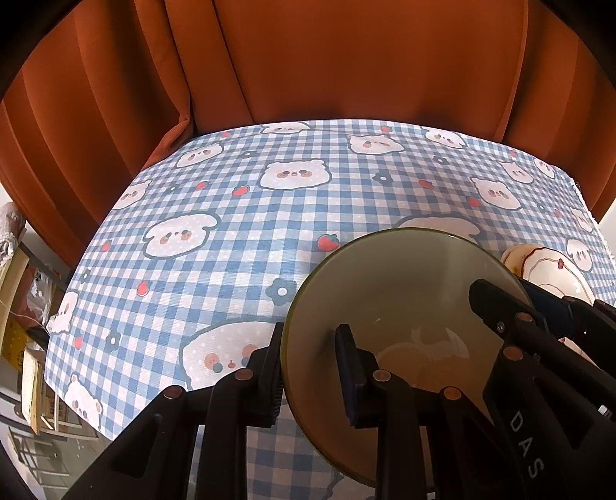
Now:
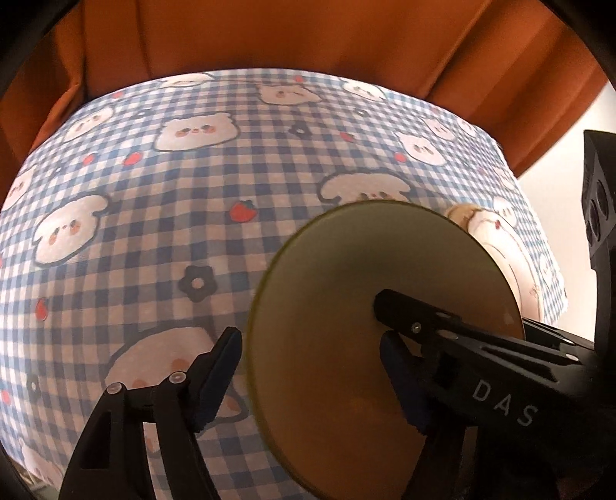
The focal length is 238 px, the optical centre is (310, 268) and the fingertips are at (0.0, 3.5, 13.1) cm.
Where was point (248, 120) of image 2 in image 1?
[338, 167]
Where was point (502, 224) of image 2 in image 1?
[566, 263]
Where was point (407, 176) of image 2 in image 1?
[478, 220]
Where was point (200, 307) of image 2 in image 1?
[279, 310]
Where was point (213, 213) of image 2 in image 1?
[303, 241]
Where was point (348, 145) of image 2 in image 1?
[425, 191]
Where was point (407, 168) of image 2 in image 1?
[480, 212]
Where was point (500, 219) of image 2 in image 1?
[564, 259]
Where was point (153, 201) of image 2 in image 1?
[256, 226]
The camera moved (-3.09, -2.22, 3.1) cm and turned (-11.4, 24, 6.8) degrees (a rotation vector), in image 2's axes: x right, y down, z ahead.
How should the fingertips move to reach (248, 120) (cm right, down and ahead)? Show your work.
Match in image 1: (338, 167)
Lens distortion: too large to triangulate
Estimated depth ≈ 24.5 cm
Right of the camera ≈ -7.7 cm
Down from the camera ≈ -18.4 cm
Offset = (right, down, depth) - fingertips = (-7.7, -18.4, 24.5) - (0.0, 3.5, 13.1) = (-7.7, -21.9, 11.4) cm
Is that point where the fingertips would close? no
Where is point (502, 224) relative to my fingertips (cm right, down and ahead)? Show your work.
Match in image 1: (566, 263)
Lens distortion: too large to triangulate
Estimated depth ≈ 21.8 cm
Right of the camera ≈ 23.7 cm
Down from the camera ≈ -5.5 cm
Offset = (right, down, depth) - fingertips = (23.7, -5.5, 21.8) - (0.0, 3.5, 13.1) = (23.7, -9.0, 8.7) cm
Is that point where the fingertips would close? no
